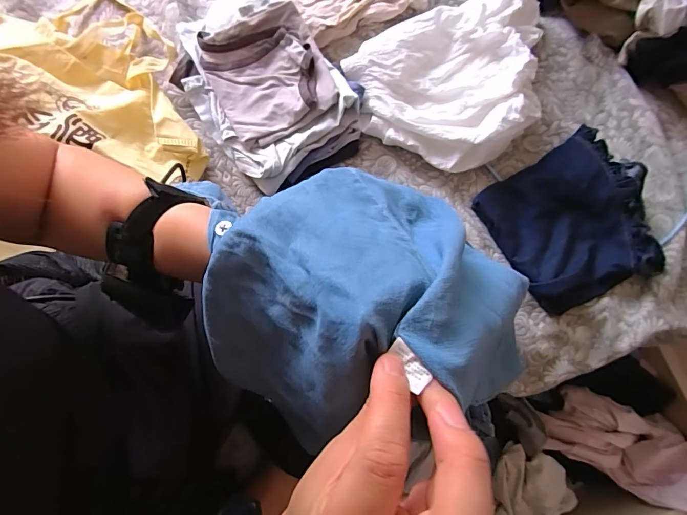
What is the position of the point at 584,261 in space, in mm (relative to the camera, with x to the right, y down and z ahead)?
(321, 5, 542)

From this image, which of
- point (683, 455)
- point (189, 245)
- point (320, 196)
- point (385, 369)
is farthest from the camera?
point (683, 455)

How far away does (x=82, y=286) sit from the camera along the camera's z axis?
0.421m

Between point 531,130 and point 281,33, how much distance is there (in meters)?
0.386

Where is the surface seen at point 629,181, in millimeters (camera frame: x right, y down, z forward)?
(376, -99, 533)

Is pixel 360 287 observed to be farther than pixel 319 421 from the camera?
No

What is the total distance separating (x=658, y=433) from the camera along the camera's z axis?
2.392 ft

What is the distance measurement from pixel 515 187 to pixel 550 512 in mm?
631

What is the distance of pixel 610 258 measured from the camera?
1.804 feet

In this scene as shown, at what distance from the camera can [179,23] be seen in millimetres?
604

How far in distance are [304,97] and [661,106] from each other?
530 millimetres

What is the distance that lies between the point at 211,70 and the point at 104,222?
0.369 metres

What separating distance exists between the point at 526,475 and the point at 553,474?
50 mm

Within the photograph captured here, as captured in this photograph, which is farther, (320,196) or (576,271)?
(576,271)

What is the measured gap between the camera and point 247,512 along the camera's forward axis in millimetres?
287

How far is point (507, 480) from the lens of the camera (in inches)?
32.46

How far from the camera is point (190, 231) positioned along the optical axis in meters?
0.284

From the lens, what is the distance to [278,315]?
9.15 inches

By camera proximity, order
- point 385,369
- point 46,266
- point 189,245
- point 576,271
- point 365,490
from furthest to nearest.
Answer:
point 576,271, point 46,266, point 189,245, point 385,369, point 365,490

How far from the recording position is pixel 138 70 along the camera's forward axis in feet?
1.911

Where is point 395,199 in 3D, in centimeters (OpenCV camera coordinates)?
(3.6, -3.9, 27.8)

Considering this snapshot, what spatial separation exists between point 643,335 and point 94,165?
2.113 feet

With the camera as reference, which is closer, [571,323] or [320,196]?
[320,196]
